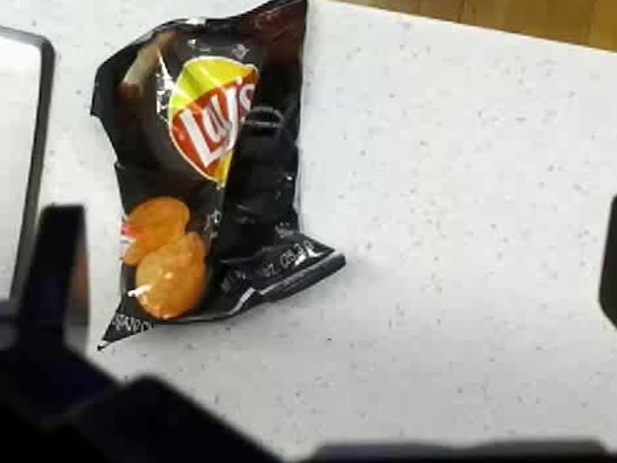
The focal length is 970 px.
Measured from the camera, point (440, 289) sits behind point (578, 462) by 396 millimetres.
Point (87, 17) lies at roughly 454 millimetres from the camera.
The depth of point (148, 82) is 425 millimetres.
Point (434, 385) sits 510 millimetres from the camera.
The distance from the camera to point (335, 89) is 476 millimetres.
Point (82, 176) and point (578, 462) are 392 millimetres apart.
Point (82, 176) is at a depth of 469 millimetres.
